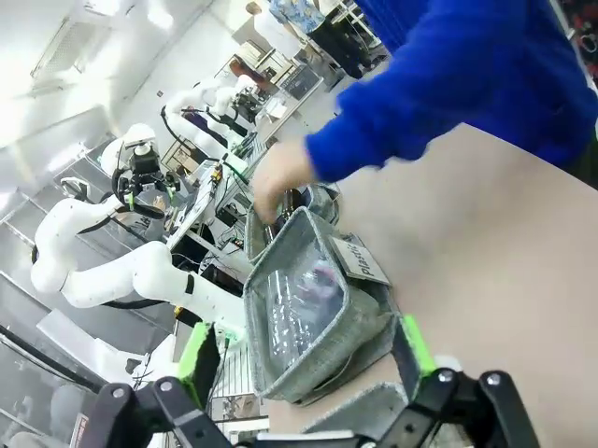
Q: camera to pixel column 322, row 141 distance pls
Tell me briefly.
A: Pixel column 322, row 141 lies at roughly 403 mm from the camera.
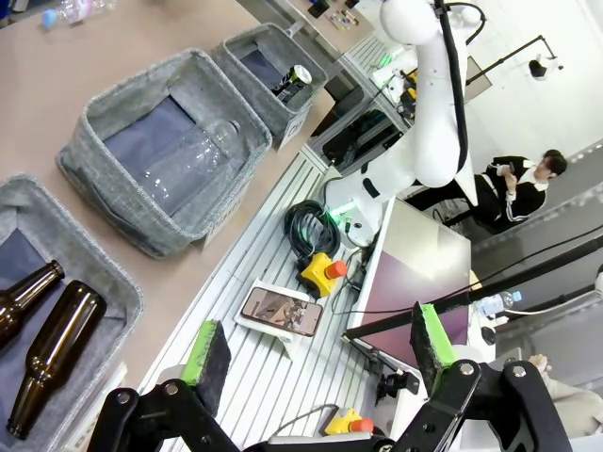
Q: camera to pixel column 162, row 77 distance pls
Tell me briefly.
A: Pixel column 162, row 77 lies at roughly 448 mm from the camera.
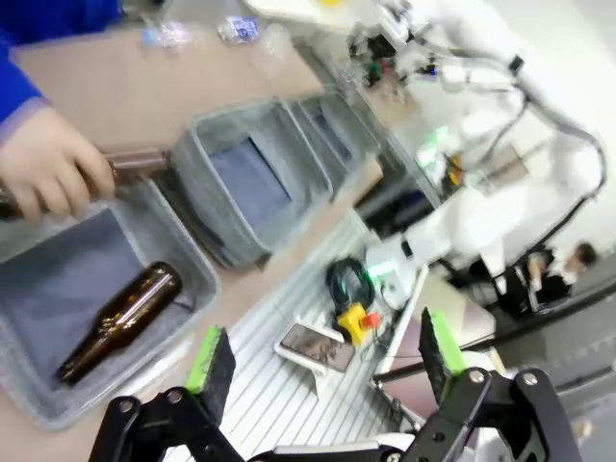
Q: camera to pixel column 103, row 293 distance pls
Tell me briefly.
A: Pixel column 103, row 293 lies at roughly 381 mm from the camera.
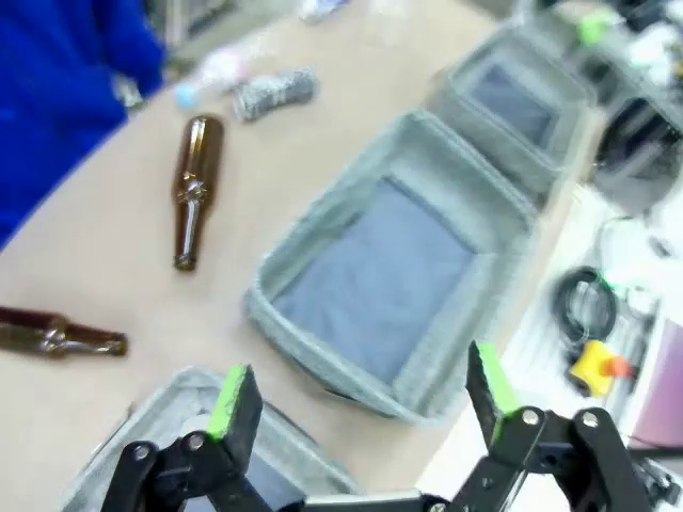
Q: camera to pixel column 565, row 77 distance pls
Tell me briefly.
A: Pixel column 565, row 77 lies at roughly 574 mm from the camera.
